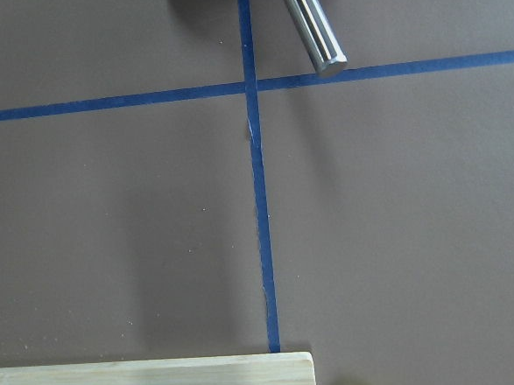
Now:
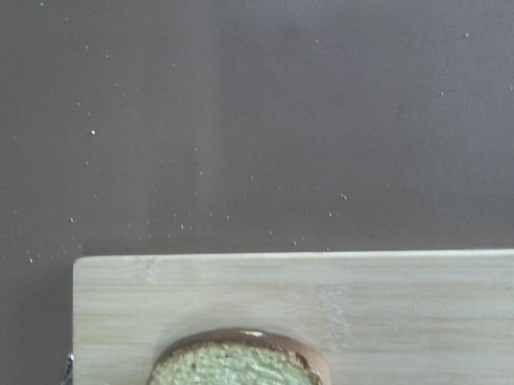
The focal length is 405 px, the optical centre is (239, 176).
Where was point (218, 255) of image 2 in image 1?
[46, 369]
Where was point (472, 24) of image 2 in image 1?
[207, 201]
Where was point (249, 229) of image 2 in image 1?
[71, 347]
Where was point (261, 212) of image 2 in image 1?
[77, 335]
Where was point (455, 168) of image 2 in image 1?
[200, 301]
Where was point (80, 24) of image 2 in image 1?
out of view
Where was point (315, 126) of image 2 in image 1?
[109, 274]
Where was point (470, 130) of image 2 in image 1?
[208, 275]
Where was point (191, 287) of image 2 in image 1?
out of view
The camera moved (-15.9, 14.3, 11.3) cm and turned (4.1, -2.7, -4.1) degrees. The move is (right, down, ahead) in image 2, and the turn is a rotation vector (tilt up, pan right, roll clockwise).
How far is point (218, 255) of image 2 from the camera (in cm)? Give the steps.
In image 1: (46, 369)
Lens distortion: small
With the camera's turn undone = (46, 369) rotated by (-4.1, 2.7, 4.1) degrees = (48, 387)
Parallax in x = 48 - 218 = -170 px
Pixels from centre = 48 - 239 = -191 px
Depth = (focal length × move right - pixels from centre × move ahead) / parallax = (405 × (-15.9) - (-191) × 11.3) / (-170) = (-6439.5 - (-2158.3)) / (-170) = -4281.2 / (-170) = 25.2 cm
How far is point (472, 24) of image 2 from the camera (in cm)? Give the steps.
In image 1: (207, 201)
Lens distortion: small
With the camera's turn undone = (207, 201) rotated by (-4.1, 2.7, 4.1) degrees = (223, 228)
Parallax in x = 223 - 472 = -249 px
Pixels from centre = 223 - 239 = -16 px
Depth = (focal length × move right - pixels from centre × move ahead) / parallax = (405 × (-15.9) - (-16) × 11.3) / (-249) = (-6439.5 - (-180.8)) / (-249) = -6258.7 / (-249) = 25.1 cm
